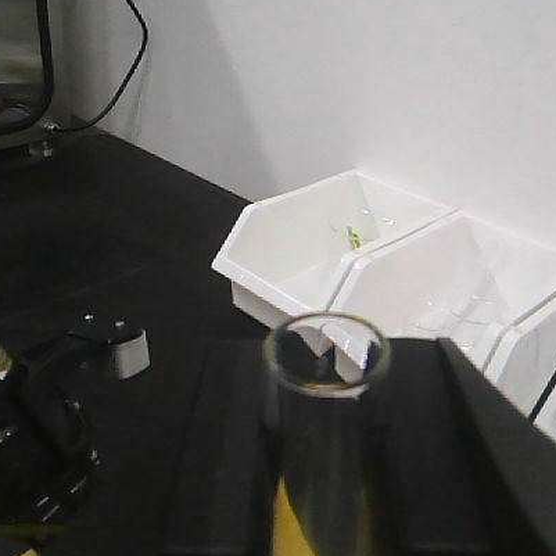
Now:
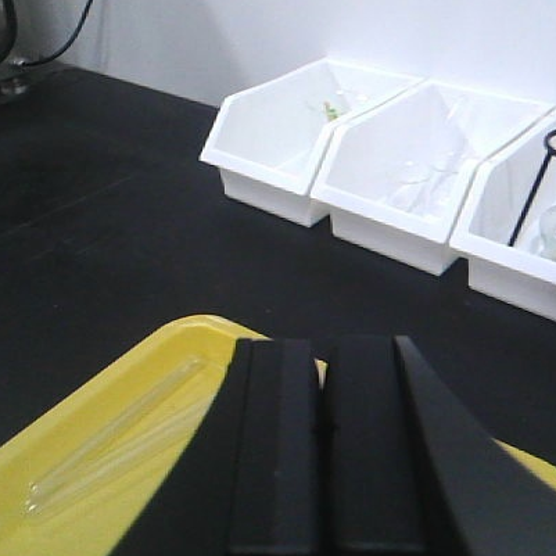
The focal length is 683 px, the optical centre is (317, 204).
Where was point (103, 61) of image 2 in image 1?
[136, 132]
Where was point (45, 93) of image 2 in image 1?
[71, 159]
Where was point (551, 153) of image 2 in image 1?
out of view
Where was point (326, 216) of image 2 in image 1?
[332, 349]
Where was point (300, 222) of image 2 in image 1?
[309, 349]
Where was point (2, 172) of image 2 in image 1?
[11, 247]
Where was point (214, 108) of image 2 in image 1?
[239, 201]
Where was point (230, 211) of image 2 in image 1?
[236, 324]
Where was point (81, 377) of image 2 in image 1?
hidden
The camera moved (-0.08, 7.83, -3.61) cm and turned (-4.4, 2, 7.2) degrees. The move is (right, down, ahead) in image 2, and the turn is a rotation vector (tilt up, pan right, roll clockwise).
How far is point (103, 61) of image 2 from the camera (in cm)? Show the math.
Same point in image 1: (136, 132)
Lens distortion: small
Without the rotation = (136, 132) rotated by (4.4, -2, -7.2) degrees = (97, 103)
Disparity in y = 103 − 61 = 42 px
Pixels from centre = 103 − 204 = -101 px
Depth = (focal length × move down − pixels from centre × move ahead) ÷ disparity = (683 × 7.83 − (-101) × (-3.61)) ÷ 42 = (5347.89 − 364.61) ÷ 42 = 4983.28 ÷ 42 = 118.6 cm
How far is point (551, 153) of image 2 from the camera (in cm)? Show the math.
Same point in image 1: out of view, so can't triangulate
Depth ≈ 59.3 cm
